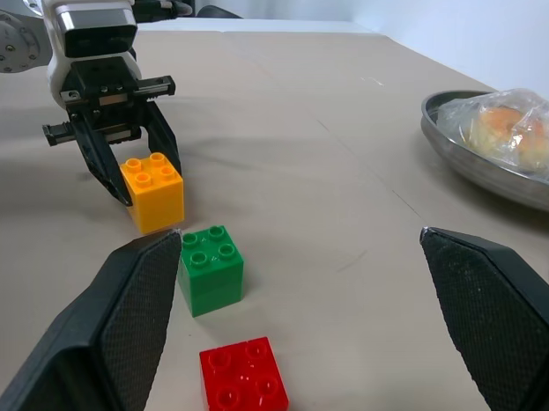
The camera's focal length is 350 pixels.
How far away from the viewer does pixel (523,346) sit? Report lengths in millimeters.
63 mm
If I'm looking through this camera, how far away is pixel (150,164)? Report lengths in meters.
0.222 m
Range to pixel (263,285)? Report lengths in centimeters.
21.7 cm
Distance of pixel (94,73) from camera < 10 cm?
no
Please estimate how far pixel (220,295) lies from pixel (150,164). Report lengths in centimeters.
9.6 cm
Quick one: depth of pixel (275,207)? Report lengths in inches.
10.8 in
